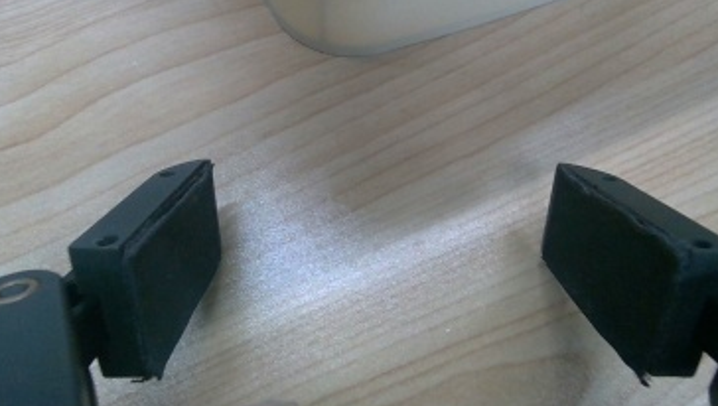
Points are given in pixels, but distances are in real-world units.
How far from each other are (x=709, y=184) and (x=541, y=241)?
0.175 feet

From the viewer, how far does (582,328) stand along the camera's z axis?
0.340ft

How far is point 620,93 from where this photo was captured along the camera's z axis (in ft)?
0.422

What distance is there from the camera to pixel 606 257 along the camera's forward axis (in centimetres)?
7.9

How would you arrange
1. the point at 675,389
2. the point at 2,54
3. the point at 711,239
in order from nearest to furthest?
the point at 711,239
the point at 675,389
the point at 2,54

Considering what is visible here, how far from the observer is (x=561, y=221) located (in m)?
0.091

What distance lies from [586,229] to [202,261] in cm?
7.6

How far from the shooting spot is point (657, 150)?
12.2 cm

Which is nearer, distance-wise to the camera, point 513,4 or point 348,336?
point 348,336

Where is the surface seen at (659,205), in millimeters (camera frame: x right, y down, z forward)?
(53, 1, 75)

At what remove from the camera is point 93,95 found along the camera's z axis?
0.120m

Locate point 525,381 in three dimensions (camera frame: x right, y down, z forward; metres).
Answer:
(0.038, 0.041, 0.099)

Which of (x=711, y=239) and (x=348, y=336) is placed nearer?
(x=711, y=239)

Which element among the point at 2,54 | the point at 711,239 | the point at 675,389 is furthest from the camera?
the point at 2,54

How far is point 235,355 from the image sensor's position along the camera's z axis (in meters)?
0.098

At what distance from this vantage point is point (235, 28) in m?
0.131

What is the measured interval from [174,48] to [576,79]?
12.2 centimetres

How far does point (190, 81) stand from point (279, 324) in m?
0.074

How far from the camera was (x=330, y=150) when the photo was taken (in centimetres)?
11.7

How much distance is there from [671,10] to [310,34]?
0.121 metres

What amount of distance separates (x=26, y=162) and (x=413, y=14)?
0.369 ft

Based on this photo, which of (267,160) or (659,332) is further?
(267,160)

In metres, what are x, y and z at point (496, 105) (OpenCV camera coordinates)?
(0.040, -0.029, 0.125)
